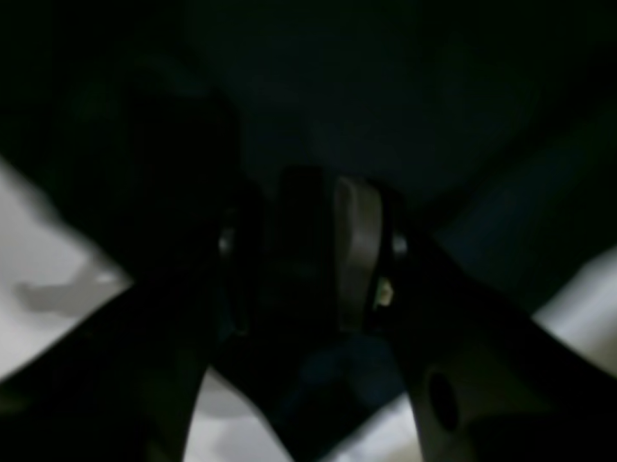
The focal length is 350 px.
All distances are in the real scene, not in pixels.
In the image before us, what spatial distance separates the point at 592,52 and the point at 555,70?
17mm

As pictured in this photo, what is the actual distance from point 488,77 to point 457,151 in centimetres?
3.0

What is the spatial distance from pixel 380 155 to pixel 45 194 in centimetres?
13.6

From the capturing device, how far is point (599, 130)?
148 millimetres

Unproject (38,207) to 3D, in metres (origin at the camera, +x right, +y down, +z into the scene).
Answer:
(-0.114, -0.010, 0.146)

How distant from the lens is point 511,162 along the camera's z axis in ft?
0.483

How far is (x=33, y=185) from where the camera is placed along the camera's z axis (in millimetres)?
138

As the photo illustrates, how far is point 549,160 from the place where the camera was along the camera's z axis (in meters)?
0.149

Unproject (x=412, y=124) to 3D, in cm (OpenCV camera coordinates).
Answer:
(4.1, -4.3, 14.0)

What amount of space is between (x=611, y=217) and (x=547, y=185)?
0.040 m

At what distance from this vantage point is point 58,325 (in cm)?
17.3

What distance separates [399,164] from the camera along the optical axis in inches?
5.66

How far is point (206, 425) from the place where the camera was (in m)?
0.208

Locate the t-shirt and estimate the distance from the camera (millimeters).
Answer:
(402, 95), 136 millimeters

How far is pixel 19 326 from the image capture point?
173mm
